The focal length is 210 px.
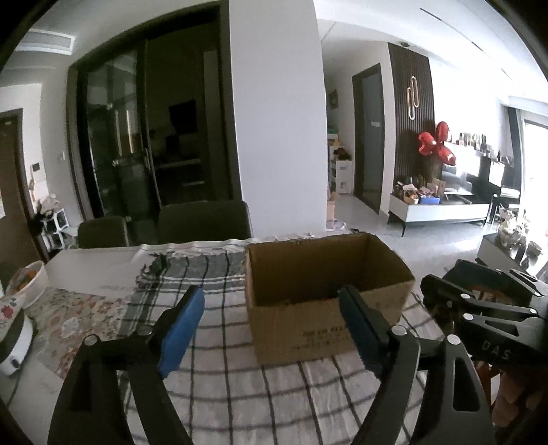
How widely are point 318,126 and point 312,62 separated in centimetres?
46.3

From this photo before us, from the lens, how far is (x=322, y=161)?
4.346ft

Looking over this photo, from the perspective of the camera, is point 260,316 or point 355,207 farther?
point 355,207

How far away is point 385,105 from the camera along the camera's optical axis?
6.345ft

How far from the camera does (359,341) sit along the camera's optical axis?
0.286 ft

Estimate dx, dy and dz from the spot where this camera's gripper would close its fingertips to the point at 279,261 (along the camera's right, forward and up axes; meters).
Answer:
(0.015, 0.229, -0.014)

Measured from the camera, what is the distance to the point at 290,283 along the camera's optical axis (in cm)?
38.4

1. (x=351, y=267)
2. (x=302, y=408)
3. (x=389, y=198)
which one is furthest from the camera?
(x=389, y=198)

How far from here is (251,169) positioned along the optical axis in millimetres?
1322

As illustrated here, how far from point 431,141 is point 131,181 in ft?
10.122

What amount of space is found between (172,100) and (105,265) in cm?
127.6

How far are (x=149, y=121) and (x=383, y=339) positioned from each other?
5.721 ft

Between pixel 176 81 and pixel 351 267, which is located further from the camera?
pixel 176 81

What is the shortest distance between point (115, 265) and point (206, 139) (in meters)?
1.161

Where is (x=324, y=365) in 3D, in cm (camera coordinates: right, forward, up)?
(8.4, 28.0, -21.2)

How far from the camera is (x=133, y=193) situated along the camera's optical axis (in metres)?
1.445

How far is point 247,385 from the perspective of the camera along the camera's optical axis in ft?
0.845

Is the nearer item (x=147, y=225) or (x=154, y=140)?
(x=154, y=140)

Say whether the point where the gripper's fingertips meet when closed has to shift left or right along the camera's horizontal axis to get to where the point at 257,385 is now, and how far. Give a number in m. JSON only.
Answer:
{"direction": "left", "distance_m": 0.021}

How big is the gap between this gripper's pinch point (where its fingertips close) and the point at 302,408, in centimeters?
23.3

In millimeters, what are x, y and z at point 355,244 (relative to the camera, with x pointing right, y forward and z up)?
(151, 359, -21)

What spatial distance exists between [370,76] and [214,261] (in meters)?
3.221

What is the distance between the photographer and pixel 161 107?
120.9 centimetres

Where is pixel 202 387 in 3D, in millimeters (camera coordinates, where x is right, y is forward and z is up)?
(-107, 250, -241)

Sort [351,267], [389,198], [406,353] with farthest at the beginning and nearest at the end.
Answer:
[389,198] → [351,267] → [406,353]

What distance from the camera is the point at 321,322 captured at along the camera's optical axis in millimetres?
240

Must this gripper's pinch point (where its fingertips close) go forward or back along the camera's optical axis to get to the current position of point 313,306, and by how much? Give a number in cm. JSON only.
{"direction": "forward", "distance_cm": 9.3}
